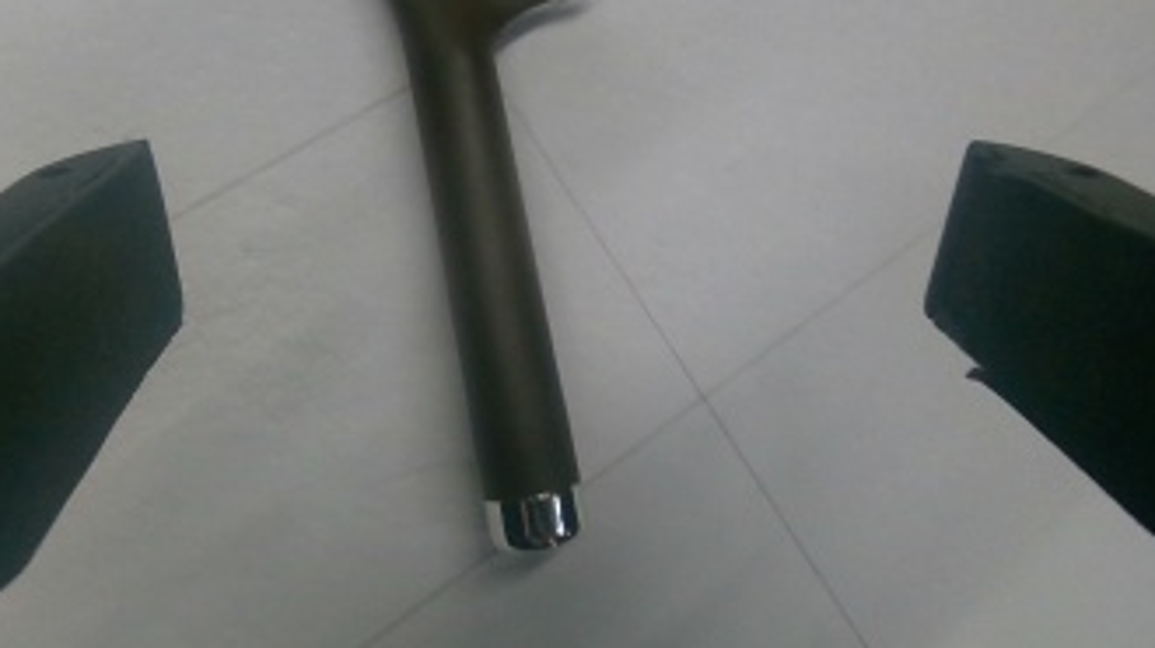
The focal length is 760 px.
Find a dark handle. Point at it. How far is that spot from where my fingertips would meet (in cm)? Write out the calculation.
Where the fingertips would meet: pixel (537, 205), depth ≈ 10.8 cm
Dark handle: pixel (516, 404), depth ≈ 14.9 cm
Forward = object depth − fingertip depth = 14.9 − 10.8 = 4.1 cm
Right of the fingertips ≈ -0.2 cm
Down from the fingertips ≈ 3.7 cm
Distance = √(forward² + right² + down²) = √(4.1² + (-0.2)² + 3.7²) = 5.5 cm
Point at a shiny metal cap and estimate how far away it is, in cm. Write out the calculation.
Pixel: (533, 523)
Edge pixels: (493, 530), (579, 515)
Apparent size = √((579 − 493)² + (530 − 515)²) = 87 px
True size ≈ 1.7 cm
Depth = focal length × true size / apparent size = 760 × 1.7 / 87 = 14.9 cm
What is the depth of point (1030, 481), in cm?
17.4
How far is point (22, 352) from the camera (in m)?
0.07
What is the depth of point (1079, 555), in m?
0.17
